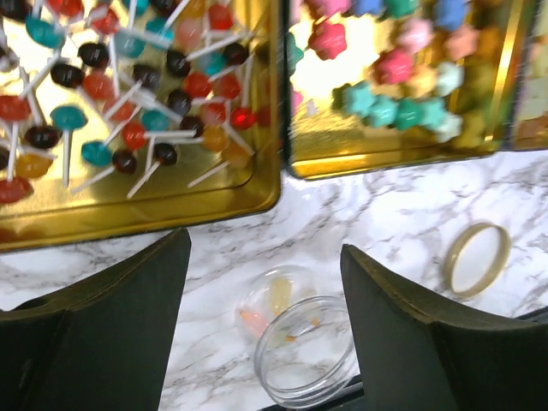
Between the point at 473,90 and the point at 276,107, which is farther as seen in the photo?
the point at 473,90

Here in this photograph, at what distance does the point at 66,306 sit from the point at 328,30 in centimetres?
20.0

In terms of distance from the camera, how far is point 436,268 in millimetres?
345

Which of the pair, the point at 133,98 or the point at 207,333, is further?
the point at 207,333

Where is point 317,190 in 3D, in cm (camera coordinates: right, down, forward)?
(3.1, -1.5, 25.7)

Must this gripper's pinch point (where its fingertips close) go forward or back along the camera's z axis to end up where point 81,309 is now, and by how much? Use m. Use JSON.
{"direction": "back", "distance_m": 0.075}

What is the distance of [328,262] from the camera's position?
286 millimetres

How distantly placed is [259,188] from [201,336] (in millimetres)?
133

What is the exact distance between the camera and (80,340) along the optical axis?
0.229ft

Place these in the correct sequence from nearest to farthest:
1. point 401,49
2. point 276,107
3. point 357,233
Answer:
point 276,107
point 401,49
point 357,233

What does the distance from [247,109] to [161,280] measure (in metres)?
0.121

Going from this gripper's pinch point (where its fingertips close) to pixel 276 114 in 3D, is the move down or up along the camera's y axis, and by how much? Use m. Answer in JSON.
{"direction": "up", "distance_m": 0.067}

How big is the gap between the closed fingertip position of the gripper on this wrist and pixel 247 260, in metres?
0.109

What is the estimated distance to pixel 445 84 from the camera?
0.815 feet

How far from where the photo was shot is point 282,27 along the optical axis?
15.4 cm

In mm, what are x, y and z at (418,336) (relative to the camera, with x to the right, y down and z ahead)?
(29, 26, 67)

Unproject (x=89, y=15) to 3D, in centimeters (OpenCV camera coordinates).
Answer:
(-9.0, -9.3, 15.9)

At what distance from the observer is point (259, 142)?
218 millimetres

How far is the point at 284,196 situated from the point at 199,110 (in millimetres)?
88

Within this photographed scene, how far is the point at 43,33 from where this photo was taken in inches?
6.09

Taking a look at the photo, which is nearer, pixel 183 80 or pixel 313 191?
pixel 183 80

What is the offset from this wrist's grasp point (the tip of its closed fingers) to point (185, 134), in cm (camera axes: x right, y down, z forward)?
(-4.3, -6.0, 3.2)

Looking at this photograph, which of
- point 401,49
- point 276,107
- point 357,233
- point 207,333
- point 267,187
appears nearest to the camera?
point 276,107

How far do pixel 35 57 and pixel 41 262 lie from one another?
0.115 m

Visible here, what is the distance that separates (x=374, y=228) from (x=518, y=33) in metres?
0.168

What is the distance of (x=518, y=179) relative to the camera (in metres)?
0.349

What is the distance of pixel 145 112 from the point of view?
183 millimetres
